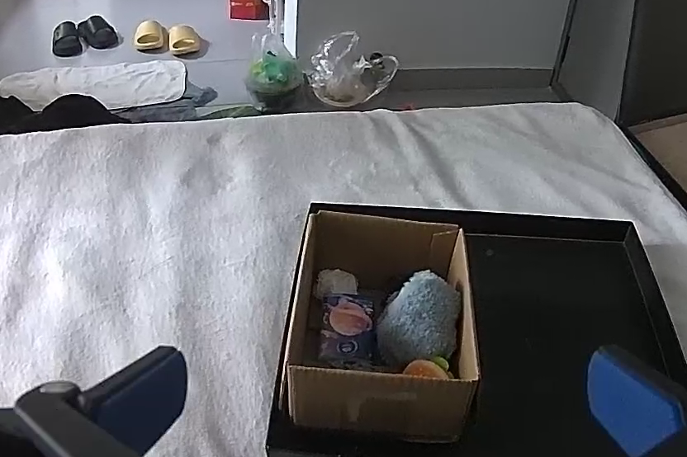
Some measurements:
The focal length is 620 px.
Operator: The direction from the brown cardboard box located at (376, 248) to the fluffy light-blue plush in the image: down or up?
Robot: Down
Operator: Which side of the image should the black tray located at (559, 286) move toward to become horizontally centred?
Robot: Left
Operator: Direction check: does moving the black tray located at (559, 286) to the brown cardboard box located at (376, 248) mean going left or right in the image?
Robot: Left
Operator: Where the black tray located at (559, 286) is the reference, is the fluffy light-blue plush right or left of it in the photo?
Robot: Left
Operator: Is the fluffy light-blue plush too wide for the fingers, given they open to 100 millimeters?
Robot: No
